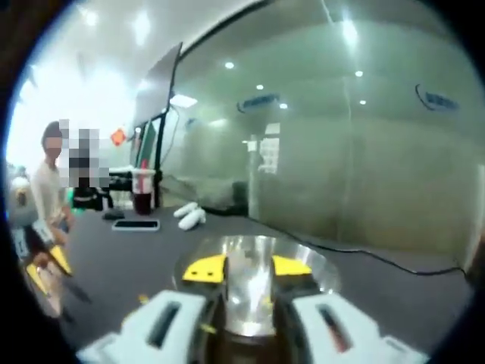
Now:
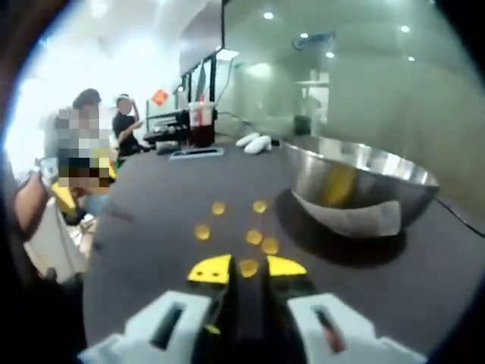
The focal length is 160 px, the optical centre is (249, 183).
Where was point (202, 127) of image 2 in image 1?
[143, 195]
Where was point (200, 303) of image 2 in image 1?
on the gripper
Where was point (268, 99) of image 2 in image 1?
[211, 162]
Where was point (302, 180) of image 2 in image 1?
hidden
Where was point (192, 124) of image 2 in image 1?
[134, 191]
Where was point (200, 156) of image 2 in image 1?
[138, 230]
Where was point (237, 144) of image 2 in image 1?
[175, 215]
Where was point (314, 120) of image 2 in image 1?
[251, 187]
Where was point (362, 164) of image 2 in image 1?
hidden
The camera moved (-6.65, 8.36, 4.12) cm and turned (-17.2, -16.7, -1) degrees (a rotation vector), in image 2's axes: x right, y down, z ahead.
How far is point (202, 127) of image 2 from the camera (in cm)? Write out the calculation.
In image 1: (143, 195)
Lens distortion: too large to triangulate
Depth ≈ 57.0 cm
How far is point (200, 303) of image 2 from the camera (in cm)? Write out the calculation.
In image 1: it moves with the camera, so can't triangulate
Depth ≈ 5.0 cm
